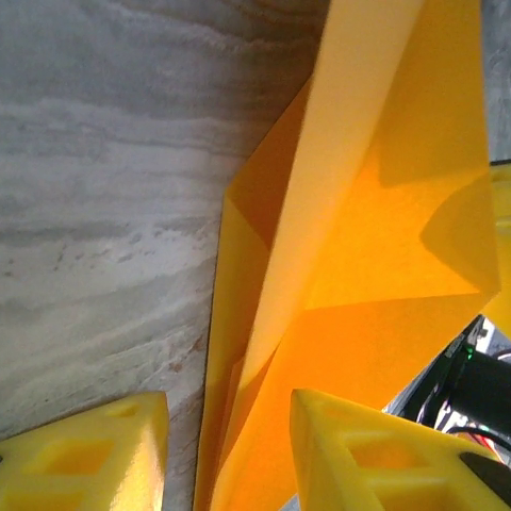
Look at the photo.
1. Where do I need to move, side to side and up and down, to be pointing at the paper plane @ column 365, row 266? Report lengths in centimetres.
right: 3.9 / up: 1.8
2. Approach-axis distance from fingertips to the paper plane @ column 365, row 266, please. Report lengths in centimetres.
3.8
